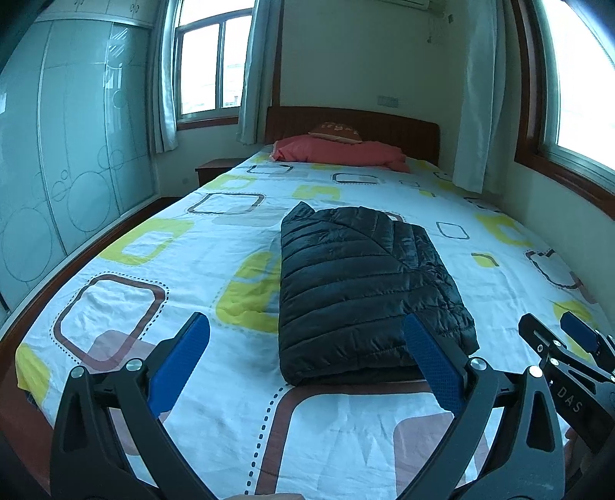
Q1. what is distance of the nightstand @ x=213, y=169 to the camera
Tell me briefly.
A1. The z-distance from the camera to the nightstand @ x=213, y=169 is 1.668m.

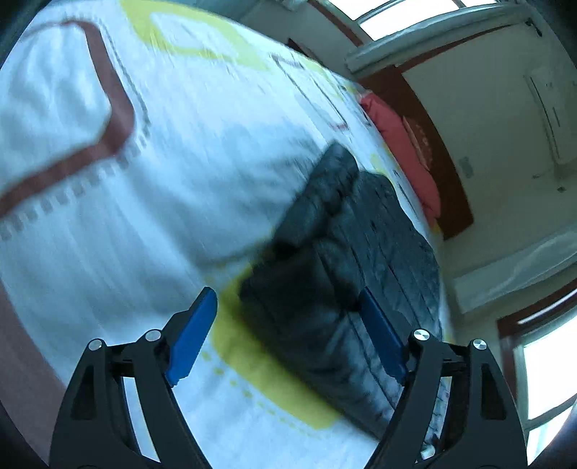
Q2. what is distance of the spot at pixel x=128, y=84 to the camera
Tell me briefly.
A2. The z-distance from the camera to the spot at pixel x=128, y=84 is 0.125m.

